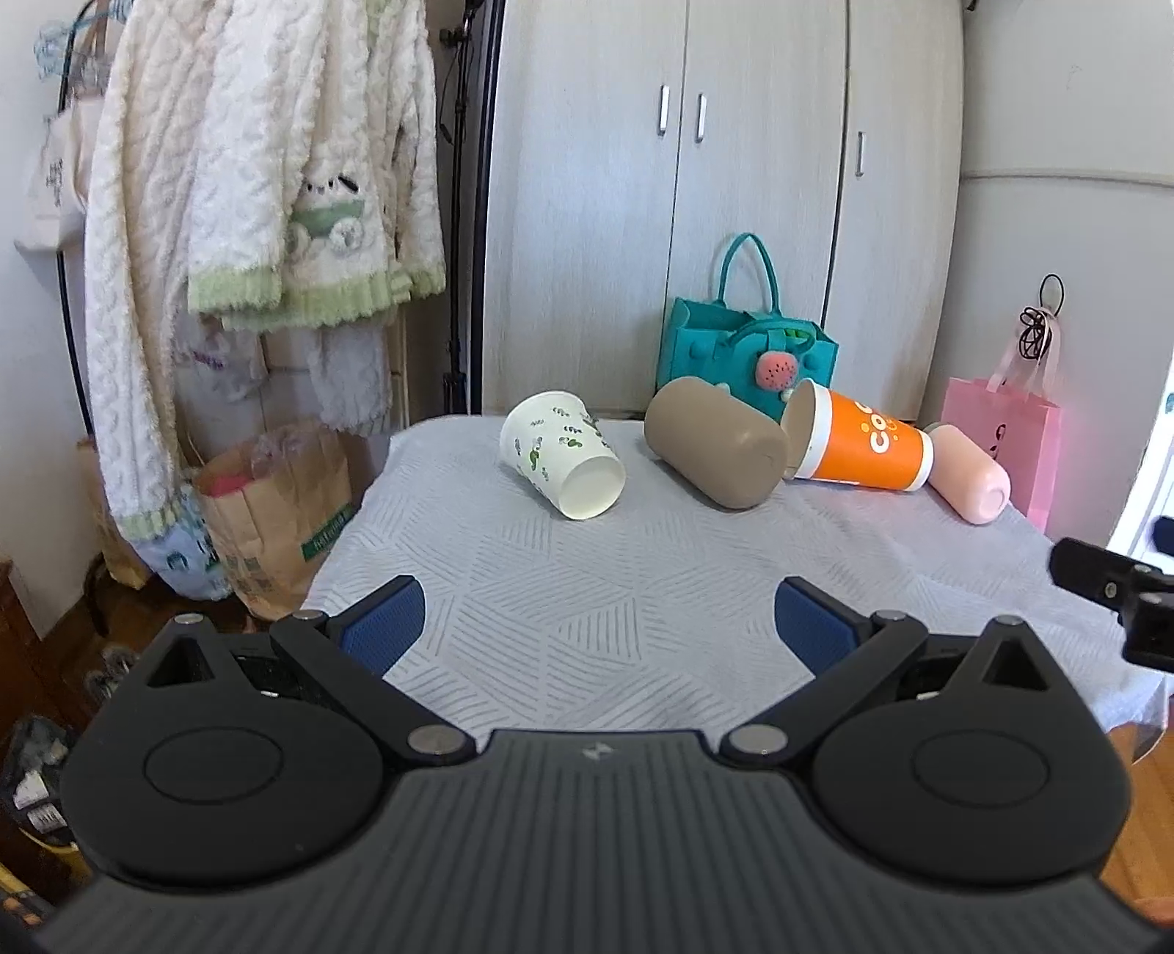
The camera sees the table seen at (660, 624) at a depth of 28.2 centimeters.
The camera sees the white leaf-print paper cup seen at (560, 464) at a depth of 35.3 centimeters.
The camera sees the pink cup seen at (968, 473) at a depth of 40.1 centimeters.
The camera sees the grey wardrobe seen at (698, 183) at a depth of 90.8 centimeters.
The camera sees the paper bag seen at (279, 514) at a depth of 83.9 centimeters.
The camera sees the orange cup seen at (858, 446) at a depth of 41.7 centimeters.
